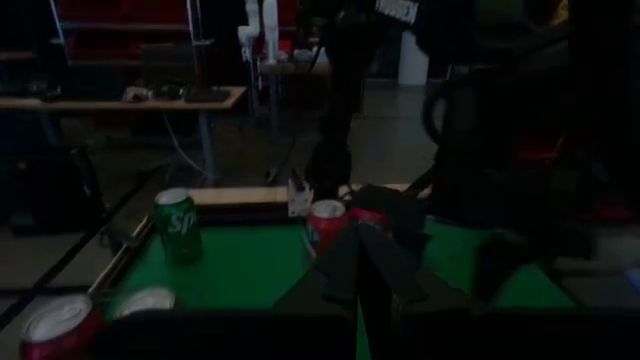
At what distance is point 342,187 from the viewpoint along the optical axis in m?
0.667

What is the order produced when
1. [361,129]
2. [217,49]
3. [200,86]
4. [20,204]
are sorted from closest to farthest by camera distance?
[20,204]
[200,86]
[217,49]
[361,129]

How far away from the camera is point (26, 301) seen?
61.46 inches

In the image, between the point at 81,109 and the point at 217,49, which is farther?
the point at 217,49

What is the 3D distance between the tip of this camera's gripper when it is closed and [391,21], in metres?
0.329

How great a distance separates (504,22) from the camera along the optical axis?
0.259 m

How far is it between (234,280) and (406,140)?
3471 millimetres

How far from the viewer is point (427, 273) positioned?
69 mm

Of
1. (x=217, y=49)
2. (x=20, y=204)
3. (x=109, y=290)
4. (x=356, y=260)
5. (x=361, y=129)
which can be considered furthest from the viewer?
(x=361, y=129)

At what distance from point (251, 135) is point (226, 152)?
0.565 metres

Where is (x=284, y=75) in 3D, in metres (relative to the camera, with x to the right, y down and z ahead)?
(-0.333, -0.949, 2.856)

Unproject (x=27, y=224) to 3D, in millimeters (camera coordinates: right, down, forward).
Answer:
(-1873, 264, 2036)

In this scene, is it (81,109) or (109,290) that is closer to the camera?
(109,290)

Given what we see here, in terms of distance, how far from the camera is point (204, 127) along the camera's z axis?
100.65 inches

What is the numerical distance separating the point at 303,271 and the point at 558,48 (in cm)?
47.1

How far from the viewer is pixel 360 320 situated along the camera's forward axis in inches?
18.34

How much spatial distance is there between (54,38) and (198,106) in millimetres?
1999

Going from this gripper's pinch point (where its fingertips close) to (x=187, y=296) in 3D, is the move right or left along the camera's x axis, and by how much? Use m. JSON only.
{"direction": "left", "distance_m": 0.222}

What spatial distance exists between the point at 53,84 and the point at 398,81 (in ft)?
14.876

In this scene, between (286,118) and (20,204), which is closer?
(20,204)

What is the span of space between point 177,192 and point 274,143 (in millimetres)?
2945

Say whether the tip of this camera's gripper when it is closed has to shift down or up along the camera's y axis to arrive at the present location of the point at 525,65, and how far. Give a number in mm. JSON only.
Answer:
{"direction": "up", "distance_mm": 98}

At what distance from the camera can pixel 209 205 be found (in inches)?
29.43

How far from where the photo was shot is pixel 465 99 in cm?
25.9

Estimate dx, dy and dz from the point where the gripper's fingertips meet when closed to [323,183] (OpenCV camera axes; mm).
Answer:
(-8, -18, 536)

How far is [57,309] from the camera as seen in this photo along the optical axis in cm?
31.6

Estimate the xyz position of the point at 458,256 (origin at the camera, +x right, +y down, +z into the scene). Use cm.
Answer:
(25.6, 13.8, 60.7)
